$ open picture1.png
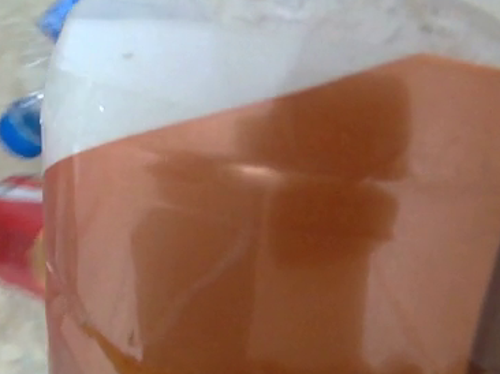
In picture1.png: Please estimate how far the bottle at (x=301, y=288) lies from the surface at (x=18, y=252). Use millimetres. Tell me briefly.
Around 227 millimeters.
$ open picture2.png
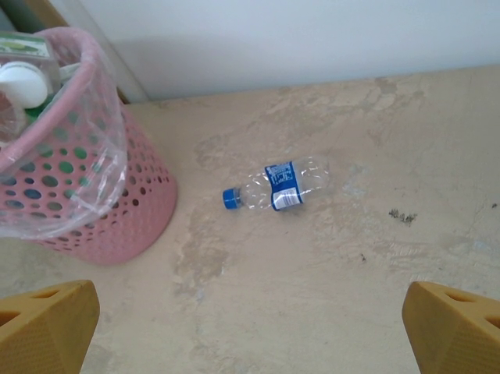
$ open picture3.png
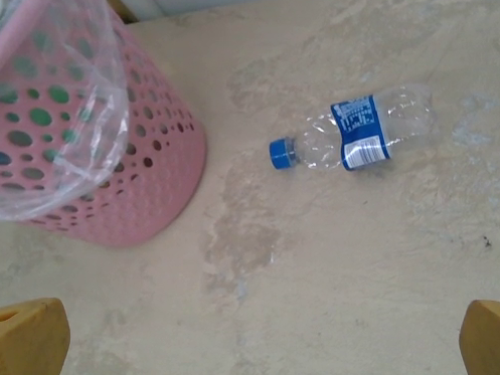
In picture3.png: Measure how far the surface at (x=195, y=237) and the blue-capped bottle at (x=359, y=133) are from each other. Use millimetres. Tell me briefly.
About 203 millimeters apart.
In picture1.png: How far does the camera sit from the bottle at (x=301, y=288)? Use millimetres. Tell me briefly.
About 54 millimeters from the camera.
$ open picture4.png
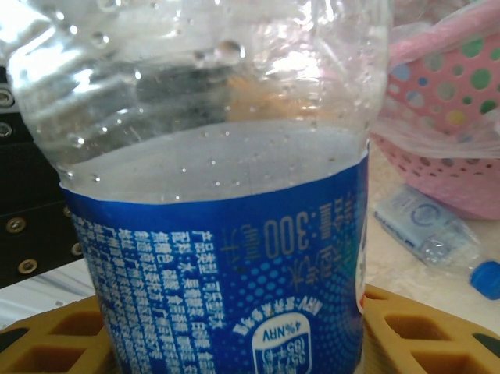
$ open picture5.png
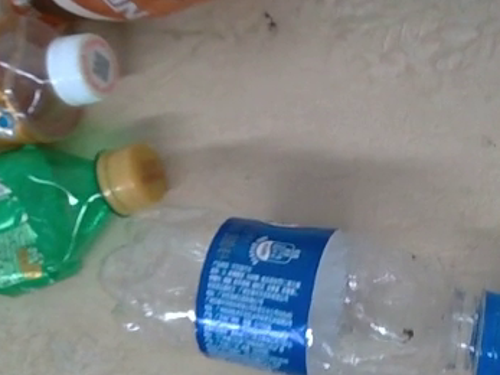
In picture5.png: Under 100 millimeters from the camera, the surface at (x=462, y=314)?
no
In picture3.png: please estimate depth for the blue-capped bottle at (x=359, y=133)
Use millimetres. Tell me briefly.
Looks like 347 millimeters.
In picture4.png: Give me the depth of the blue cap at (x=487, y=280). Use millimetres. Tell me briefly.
Close to 269 millimeters.
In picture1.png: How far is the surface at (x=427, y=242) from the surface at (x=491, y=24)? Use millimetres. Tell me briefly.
Around 182 millimeters, point to point.
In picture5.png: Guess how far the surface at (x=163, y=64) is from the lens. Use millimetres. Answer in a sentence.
That's 281 millimeters.
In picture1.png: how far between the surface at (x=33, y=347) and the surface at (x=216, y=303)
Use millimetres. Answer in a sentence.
The distance is about 310 millimeters.
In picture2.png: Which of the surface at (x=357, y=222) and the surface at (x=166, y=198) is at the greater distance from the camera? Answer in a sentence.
That's the surface at (x=166, y=198).
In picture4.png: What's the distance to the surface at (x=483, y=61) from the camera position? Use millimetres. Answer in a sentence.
I'd estimate 185 millimeters.
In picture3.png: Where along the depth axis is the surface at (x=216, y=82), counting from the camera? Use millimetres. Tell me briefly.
Depth: 519 millimeters.
